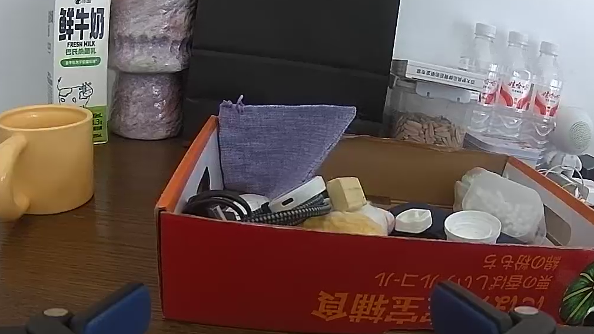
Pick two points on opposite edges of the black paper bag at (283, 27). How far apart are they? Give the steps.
True size ≈ 25.3 cm
Edges: (194, 15), (394, 44)
Apparent size = √((394 − 194)² + (44 − 15)²) = 202 px
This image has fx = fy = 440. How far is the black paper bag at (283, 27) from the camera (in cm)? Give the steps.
Distance = focal length × true size / apparent size = 440 × 25.3 / 202 = 55.1 cm
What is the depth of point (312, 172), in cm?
34.2
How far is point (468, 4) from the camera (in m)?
0.62
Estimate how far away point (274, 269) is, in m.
0.23
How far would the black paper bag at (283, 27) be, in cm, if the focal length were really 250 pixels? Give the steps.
Distance = focal length × true size / apparent size = 250 × 25.3 / 202 = 31.3 cm
